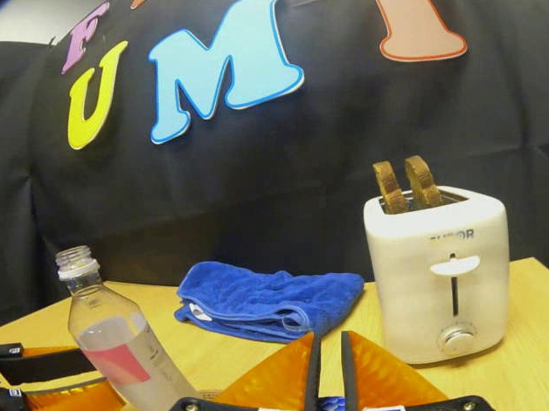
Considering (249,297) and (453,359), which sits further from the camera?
(249,297)

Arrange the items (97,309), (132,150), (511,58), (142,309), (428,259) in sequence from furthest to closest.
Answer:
(132,150)
(142,309)
(511,58)
(428,259)
(97,309)

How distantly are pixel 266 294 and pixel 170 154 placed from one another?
1.136ft

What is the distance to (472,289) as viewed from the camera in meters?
0.17

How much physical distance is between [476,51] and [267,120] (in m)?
0.39

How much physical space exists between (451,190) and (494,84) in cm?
26.0

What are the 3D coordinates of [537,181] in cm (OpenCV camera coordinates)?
(41.0, -4.9, 30.1)

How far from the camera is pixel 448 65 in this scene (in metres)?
0.34

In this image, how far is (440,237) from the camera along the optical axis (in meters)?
0.17

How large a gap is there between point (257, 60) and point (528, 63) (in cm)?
46.8

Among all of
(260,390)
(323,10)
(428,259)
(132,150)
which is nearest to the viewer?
(260,390)

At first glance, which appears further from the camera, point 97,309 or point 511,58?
point 511,58

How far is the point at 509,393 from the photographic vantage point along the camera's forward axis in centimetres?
11.1

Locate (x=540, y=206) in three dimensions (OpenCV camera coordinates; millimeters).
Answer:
(419, -3, 301)

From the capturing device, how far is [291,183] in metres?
0.45

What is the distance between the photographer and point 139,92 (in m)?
0.54

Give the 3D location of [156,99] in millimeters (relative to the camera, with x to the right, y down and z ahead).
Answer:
(-259, -249, 523)

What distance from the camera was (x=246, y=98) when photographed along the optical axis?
0.44 meters

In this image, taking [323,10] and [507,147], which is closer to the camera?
[507,147]

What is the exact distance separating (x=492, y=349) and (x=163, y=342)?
16.54 inches

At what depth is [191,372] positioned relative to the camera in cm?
26.5

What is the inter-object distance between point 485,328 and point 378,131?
342 millimetres

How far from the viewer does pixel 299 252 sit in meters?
0.47
